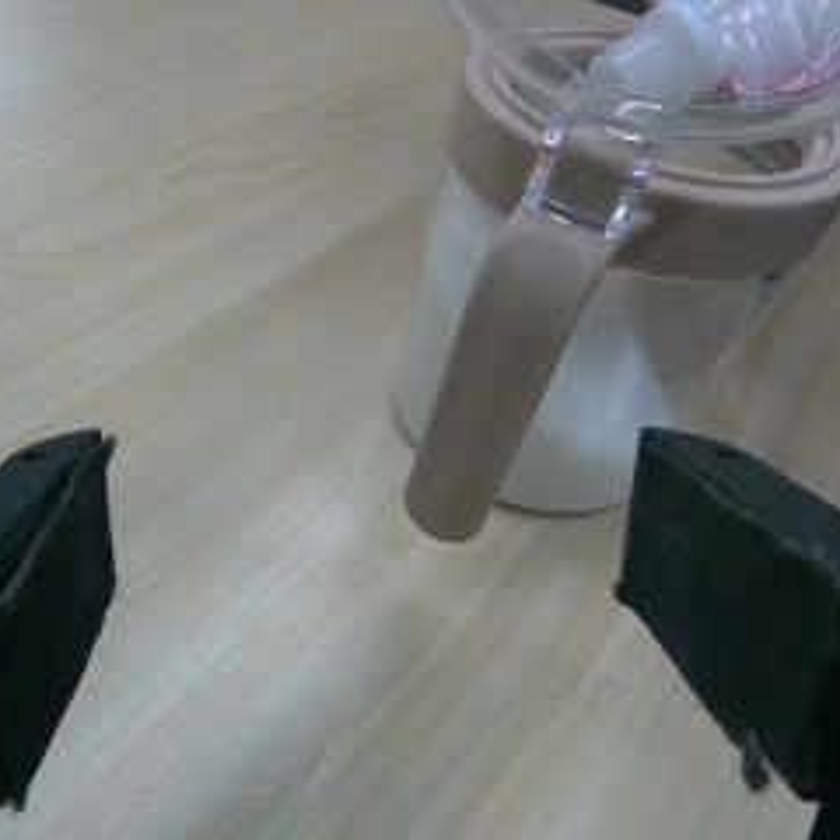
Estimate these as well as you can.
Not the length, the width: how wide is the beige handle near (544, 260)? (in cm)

Looks like 1.7 centimeters.

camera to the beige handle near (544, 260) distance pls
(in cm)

I'd estimate 12.1 centimeters.

